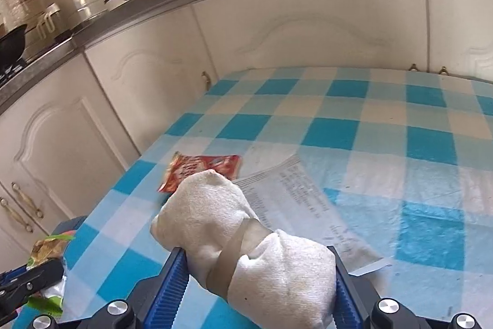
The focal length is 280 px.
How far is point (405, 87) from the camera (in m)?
0.331
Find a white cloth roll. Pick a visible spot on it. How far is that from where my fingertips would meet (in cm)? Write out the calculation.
Where the fingertips would meet: pixel (259, 259), depth ~ 12.9 cm
White cloth roll: pixel (255, 254), depth ~ 10.2 cm
Forward = object depth - fingertip depth = 10.2 - 12.9 = -2.7 cm
Right of the fingertips ~ -0.2 cm
Down from the fingertips ~ -1.0 cm
Distance = sqrt(forward**2 + right**2 + down**2) = sqrt((-2.7)**2 + (-0.2)**2 + (-1.0)**2) = 2.9 cm
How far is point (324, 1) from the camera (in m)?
0.348
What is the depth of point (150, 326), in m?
0.070
